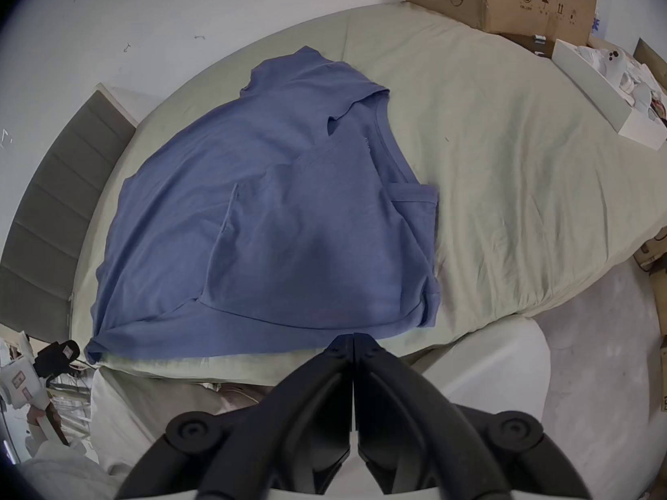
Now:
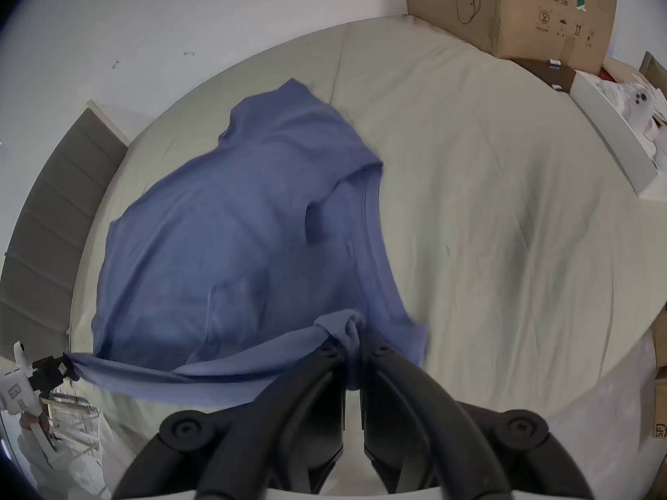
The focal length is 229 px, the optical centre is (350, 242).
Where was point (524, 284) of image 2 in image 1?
[516, 167]
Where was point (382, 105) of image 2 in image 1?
[386, 60]
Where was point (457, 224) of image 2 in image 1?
[452, 126]
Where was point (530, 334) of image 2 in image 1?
[531, 205]
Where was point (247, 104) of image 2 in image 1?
[266, 64]
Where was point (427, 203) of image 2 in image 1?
[427, 115]
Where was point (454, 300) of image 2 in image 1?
[457, 173]
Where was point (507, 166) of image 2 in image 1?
[492, 96]
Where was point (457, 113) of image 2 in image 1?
[449, 64]
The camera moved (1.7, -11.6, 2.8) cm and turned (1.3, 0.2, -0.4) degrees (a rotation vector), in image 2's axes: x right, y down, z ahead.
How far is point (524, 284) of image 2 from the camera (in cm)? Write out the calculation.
Same point in image 1: (516, 167)
Lens distortion: too large to triangulate
Depth by eye ≈ 17.6 cm
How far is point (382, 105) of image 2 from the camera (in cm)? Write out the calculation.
Same point in image 1: (386, 60)
Lens distortion: too large to triangulate
Depth by eye ≈ 31.7 cm
